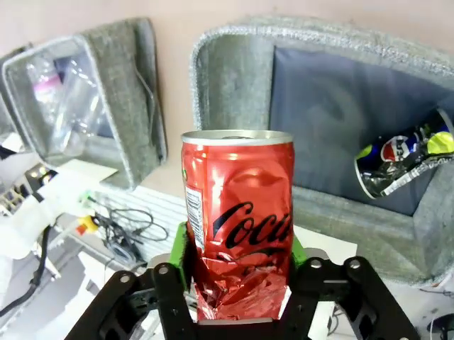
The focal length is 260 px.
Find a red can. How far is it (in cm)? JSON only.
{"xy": [238, 170], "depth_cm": 9.5}
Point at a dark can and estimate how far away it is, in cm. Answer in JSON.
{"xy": [393, 161], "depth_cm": 19.9}
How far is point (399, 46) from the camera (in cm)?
12.7
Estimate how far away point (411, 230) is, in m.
0.258
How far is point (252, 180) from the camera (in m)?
0.097
